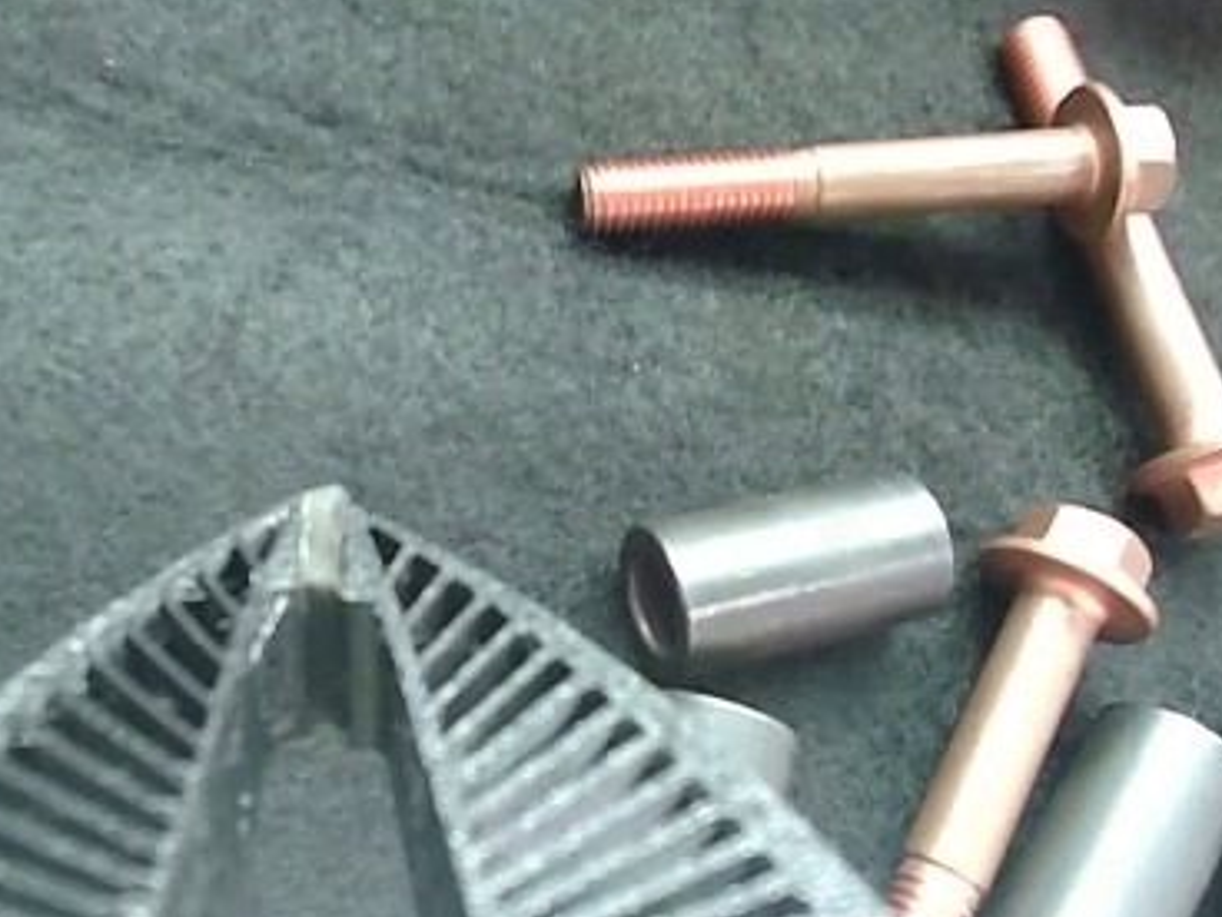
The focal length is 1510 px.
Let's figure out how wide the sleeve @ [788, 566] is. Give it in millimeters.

Around 17 millimeters

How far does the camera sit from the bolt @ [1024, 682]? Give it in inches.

Around 6.7 inches

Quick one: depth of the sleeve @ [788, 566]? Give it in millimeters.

Around 164 millimeters

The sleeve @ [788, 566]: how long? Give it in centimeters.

Around 3.7 centimeters

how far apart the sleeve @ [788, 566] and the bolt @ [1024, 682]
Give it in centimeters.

Around 3.2 centimeters

